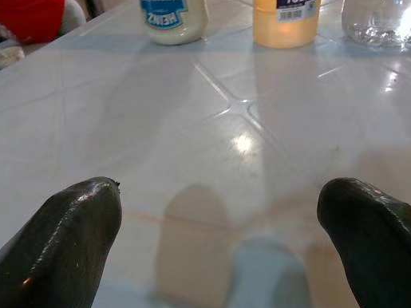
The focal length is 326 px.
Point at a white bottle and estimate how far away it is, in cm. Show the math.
Pixel: (173, 12)
Endpoints: (143, 15), (207, 15)
Span in the image = 207 - 143 = 64 px
True span ≈ 5.6 cm
Distance = focal length * true span / span in the image = 326 * 5.6 / 64 = 28.5 cm
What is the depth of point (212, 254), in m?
0.126
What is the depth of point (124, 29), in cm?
34.1
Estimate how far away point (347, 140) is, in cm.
16.5
